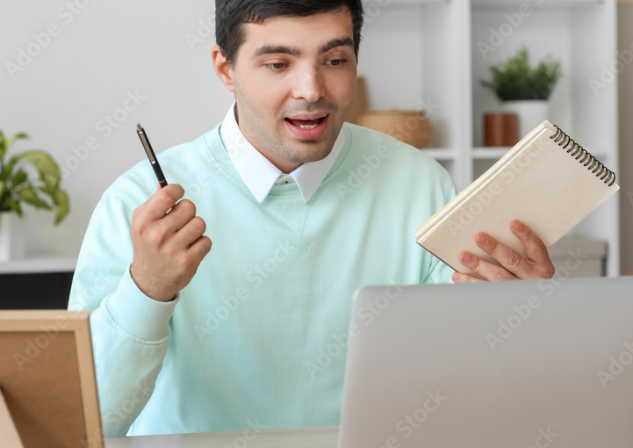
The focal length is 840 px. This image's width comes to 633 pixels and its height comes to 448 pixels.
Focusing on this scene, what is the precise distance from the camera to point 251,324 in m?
1.54

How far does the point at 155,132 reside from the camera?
2.88 meters

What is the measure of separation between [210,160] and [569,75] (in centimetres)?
197

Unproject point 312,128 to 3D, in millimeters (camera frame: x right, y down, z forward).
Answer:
(-8, -171, 1513)

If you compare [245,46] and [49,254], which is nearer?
[245,46]

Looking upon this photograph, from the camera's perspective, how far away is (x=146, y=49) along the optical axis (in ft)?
9.38

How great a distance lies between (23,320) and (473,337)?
0.47 metres

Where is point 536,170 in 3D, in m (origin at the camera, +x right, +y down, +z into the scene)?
(0.31, -0.08, 1.21)

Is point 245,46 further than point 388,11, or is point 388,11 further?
point 388,11

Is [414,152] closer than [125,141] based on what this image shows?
Yes

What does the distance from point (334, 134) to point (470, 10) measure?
1.57 meters

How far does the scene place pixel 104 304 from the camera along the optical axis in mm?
1295

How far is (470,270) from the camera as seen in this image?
1296mm

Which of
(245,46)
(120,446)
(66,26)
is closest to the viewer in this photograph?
(120,446)

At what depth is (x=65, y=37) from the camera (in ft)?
9.15

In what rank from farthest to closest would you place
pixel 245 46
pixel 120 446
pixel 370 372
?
pixel 245 46
pixel 120 446
pixel 370 372

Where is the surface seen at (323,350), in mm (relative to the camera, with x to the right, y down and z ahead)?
(13, 232, 1556)

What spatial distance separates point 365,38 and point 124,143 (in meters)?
0.93

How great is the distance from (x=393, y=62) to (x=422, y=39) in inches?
5.5

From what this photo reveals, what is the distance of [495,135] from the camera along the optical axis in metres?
2.92

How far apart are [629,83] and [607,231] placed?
2.00ft

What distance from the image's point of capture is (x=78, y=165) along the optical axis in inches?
111

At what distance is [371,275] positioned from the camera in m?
1.61
